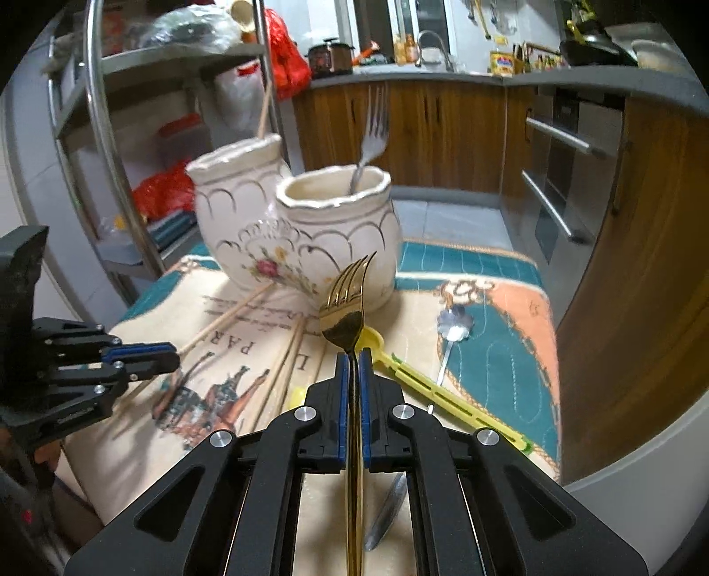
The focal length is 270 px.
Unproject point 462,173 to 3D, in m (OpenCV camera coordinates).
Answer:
(0.603, -0.672, 1.349)

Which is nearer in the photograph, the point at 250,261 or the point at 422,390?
the point at 422,390

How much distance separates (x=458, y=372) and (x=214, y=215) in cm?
20.5

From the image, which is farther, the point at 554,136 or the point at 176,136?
the point at 176,136

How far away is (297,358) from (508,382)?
5.79 inches

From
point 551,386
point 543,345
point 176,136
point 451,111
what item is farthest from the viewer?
point 451,111

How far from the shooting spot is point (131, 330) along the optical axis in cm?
22.4

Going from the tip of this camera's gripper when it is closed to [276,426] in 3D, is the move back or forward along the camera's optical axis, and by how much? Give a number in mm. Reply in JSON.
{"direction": "back", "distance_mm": 59}

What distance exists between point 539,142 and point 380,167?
3.142 feet

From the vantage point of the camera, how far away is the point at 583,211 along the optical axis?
44.3 cm

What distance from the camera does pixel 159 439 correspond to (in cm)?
13.7

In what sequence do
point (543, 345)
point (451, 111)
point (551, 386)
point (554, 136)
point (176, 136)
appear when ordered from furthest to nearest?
point (451, 111)
point (176, 136)
point (554, 136)
point (543, 345)
point (551, 386)

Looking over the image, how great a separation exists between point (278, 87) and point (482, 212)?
50.64 inches

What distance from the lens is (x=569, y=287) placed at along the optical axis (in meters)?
0.526

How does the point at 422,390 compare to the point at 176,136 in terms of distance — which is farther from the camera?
the point at 176,136

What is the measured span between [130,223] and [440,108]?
1420 mm

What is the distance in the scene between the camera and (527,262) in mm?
242

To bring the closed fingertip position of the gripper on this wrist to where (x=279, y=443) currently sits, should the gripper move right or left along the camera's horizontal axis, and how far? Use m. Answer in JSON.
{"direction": "left", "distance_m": 0.021}

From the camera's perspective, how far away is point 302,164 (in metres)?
1.581

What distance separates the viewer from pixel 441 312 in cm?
20.8

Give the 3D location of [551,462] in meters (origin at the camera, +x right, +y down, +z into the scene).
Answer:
(0.114, 0.099, 0.104)

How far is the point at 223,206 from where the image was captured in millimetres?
173

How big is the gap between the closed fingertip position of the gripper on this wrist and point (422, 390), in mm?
50

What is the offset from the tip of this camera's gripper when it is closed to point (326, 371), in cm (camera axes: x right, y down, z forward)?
(-2.0, 1.7, 5.0)

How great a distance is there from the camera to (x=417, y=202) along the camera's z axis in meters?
1.543

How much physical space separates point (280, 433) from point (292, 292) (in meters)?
0.185

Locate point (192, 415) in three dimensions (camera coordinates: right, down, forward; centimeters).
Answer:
(-11.5, 8.7, 15.5)
